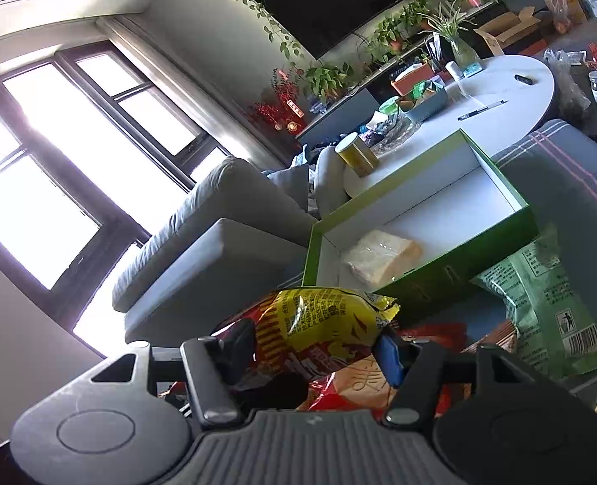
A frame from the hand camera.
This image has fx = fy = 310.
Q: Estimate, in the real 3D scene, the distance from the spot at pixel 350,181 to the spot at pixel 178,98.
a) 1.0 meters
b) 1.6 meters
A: b
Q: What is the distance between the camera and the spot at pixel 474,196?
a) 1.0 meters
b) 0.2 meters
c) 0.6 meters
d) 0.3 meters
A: d
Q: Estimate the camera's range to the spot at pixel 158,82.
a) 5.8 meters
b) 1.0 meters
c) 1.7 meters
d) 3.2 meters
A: c
